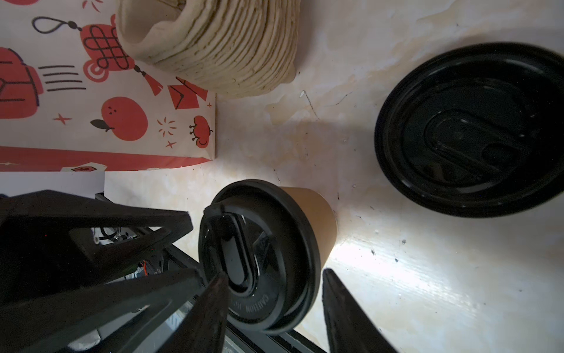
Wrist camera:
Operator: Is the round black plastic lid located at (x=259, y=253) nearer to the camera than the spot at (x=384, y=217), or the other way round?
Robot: round black plastic lid located at (x=259, y=253)
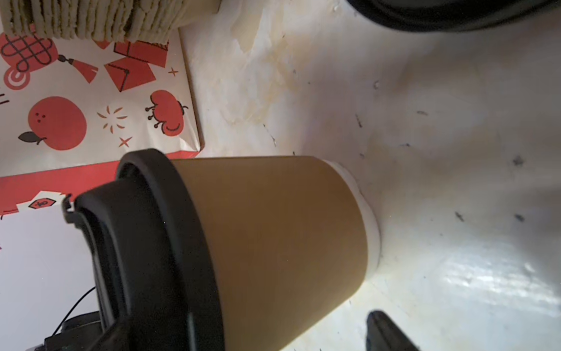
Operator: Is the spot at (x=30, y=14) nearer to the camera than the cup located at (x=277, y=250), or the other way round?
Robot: cup located at (x=277, y=250)
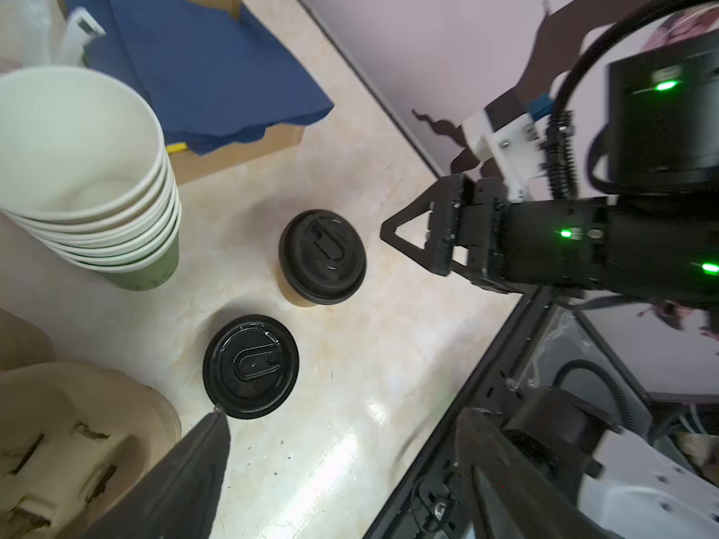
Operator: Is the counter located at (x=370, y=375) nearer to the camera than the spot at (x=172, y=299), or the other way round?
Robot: spot at (x=172, y=299)
